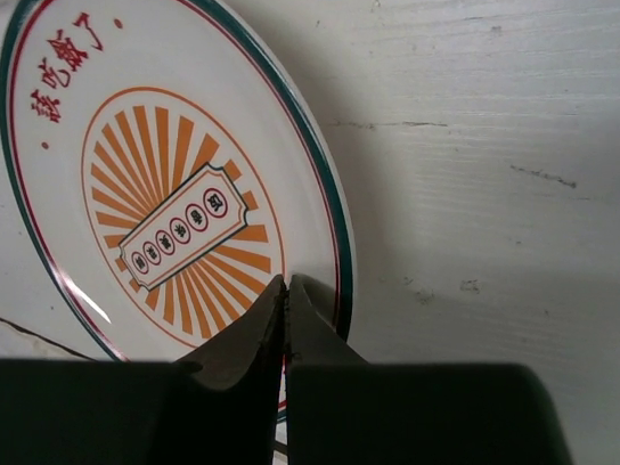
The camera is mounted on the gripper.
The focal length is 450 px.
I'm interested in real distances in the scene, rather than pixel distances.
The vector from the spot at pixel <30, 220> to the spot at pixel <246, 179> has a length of 133 millimetres.
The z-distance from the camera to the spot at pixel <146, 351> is 221 millimetres.
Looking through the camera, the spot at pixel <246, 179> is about 154 millimetres away.
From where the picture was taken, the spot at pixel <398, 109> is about 127 millimetres away.
